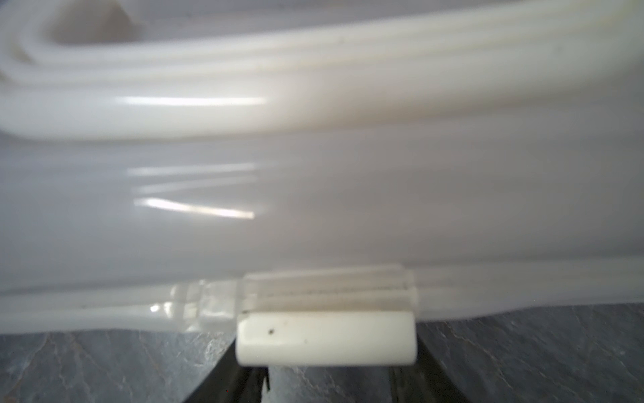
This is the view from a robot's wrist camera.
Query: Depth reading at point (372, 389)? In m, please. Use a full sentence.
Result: Relative to the camera, point (372, 389) sits at a depth of 0.122 meters.
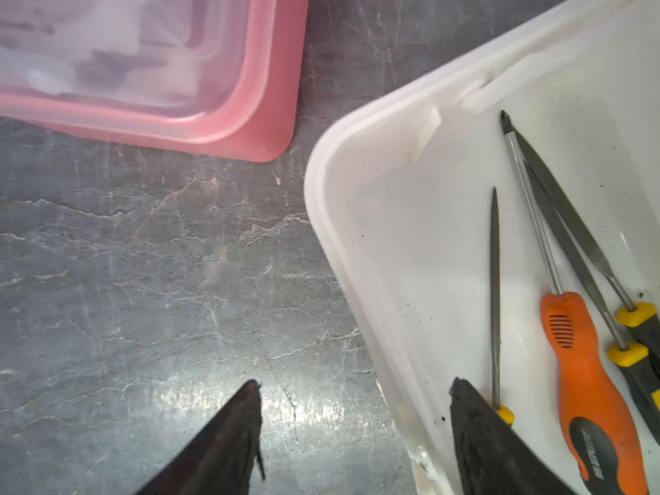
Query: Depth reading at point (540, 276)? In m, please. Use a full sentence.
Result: Relative to the camera, point (540, 276) sits at a depth of 0.154 meters.
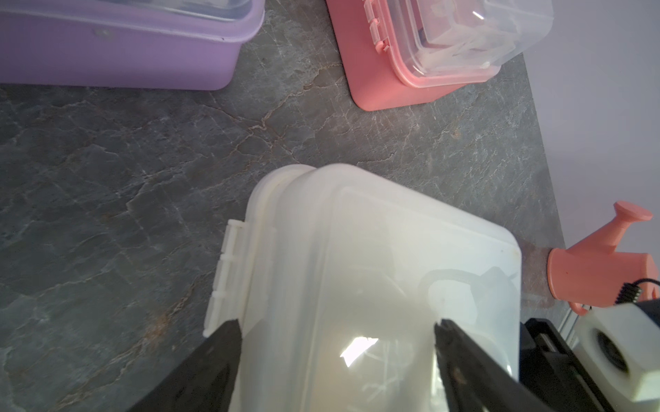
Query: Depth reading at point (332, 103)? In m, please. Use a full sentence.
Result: Relative to the camera, point (332, 103) sits at a depth of 0.229 meters.
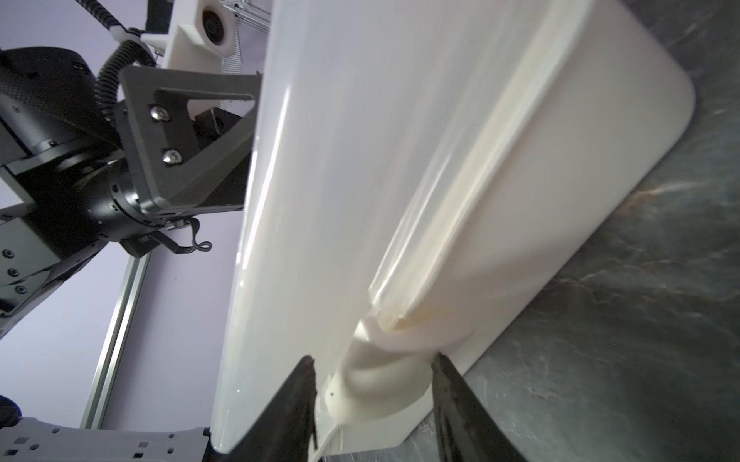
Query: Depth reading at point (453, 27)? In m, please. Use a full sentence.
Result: Relative to the camera, point (453, 27) sits at a depth of 0.046 meters.
